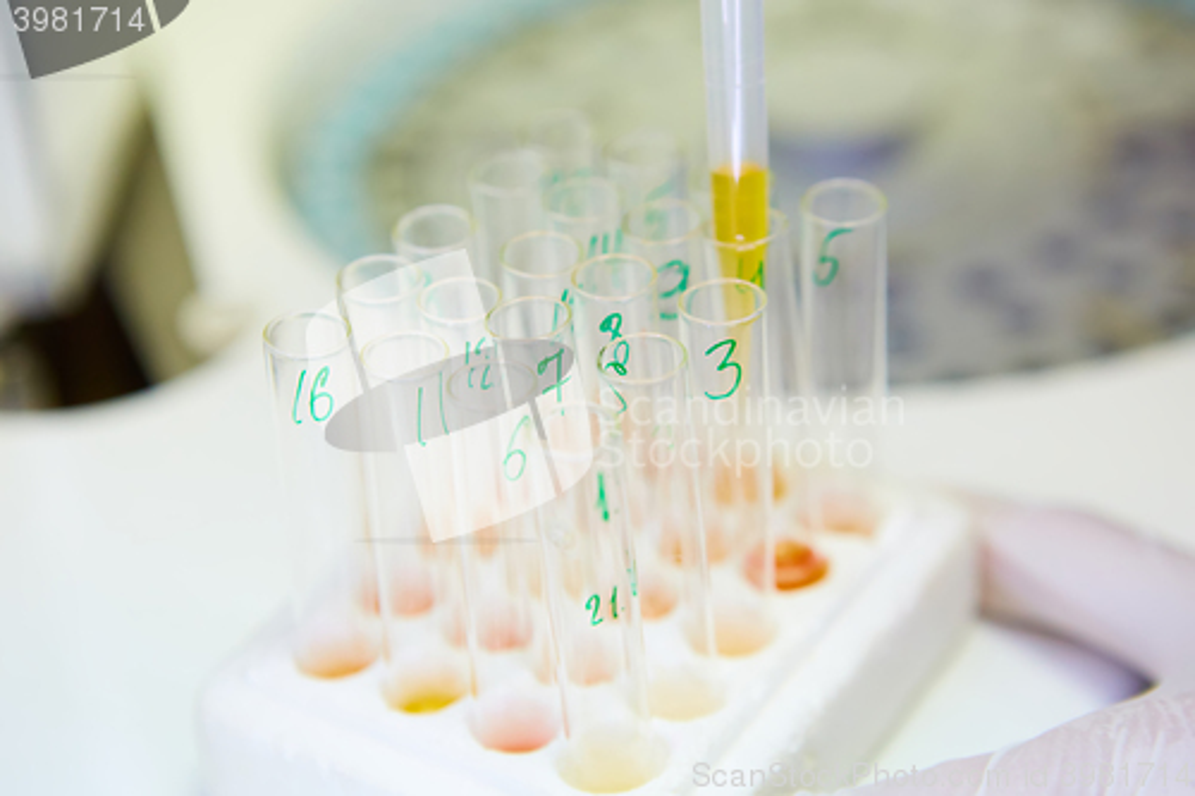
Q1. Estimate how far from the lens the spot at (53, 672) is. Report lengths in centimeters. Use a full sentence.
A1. The spot at (53, 672) is at a depth of 34.1 cm.

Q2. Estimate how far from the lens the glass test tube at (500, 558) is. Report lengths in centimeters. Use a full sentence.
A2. The glass test tube at (500, 558) is at a depth of 31.4 cm.

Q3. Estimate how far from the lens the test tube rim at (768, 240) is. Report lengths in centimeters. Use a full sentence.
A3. The test tube rim at (768, 240) is at a depth of 30.2 cm.

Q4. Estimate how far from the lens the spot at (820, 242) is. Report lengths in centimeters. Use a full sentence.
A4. The spot at (820, 242) is at a depth of 31.3 cm.

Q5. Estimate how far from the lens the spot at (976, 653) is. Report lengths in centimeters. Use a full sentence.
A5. The spot at (976, 653) is at a depth of 33.7 cm.

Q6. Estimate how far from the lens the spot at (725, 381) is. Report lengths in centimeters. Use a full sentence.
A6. The spot at (725, 381) is at a depth of 29.5 cm.

